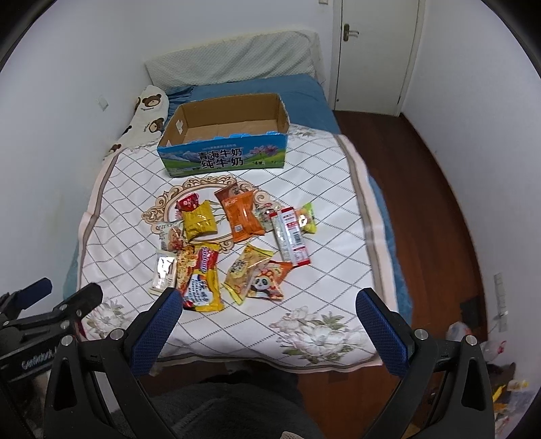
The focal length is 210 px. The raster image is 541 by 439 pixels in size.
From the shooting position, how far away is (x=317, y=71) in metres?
1.459

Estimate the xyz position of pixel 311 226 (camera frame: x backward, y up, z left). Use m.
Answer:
(-0.487, 0.003, -0.103)

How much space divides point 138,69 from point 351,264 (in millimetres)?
2073

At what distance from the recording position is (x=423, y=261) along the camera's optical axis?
1.112 m

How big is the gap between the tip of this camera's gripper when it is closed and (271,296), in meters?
0.298

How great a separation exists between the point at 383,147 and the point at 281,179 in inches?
62.49

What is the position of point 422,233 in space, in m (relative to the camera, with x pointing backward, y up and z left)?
(-1.206, -0.038, -1.108)

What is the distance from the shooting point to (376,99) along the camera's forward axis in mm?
1693

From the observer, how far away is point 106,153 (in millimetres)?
1043

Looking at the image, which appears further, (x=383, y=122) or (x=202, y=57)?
(x=383, y=122)

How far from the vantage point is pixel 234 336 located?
14.19 inches

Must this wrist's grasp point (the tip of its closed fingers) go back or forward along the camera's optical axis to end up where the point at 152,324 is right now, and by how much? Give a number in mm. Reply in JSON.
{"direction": "back", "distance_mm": 44}

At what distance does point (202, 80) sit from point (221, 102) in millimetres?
1319

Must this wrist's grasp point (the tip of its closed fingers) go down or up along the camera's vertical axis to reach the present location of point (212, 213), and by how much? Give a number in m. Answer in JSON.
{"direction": "up", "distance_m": 0.071}

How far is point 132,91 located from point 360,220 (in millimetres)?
1864

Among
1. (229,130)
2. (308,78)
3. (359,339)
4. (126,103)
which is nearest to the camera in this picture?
(359,339)

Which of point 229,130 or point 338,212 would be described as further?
point 229,130

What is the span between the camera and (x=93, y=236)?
45.0cm

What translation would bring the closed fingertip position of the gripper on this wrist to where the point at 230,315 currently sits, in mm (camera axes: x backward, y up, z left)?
(-278, -146, 80)

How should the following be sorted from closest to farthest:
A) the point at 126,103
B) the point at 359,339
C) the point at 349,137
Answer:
1. the point at 359,339
2. the point at 126,103
3. the point at 349,137

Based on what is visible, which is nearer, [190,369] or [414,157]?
[190,369]

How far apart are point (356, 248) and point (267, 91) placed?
4.579 ft

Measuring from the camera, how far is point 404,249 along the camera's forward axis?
116.8 cm

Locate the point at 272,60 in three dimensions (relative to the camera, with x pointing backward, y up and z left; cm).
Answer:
(-134.2, 140.1, -3.9)

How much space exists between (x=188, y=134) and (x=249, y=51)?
1289mm

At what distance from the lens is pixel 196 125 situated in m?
0.644

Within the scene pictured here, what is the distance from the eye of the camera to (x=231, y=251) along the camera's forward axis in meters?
0.493
